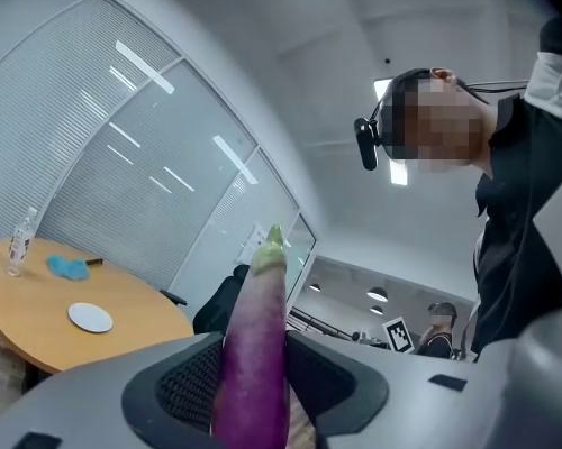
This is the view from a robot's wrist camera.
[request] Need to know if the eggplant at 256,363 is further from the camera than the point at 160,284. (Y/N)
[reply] N.
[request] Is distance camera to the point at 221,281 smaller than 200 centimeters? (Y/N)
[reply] Y.
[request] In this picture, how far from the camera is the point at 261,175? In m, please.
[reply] 1.882 meters.
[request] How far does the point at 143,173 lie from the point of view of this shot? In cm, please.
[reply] 97.3 centimeters.
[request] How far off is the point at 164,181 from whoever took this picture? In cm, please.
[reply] 110.4 centimeters.
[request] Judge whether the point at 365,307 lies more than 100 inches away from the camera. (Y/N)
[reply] Y.
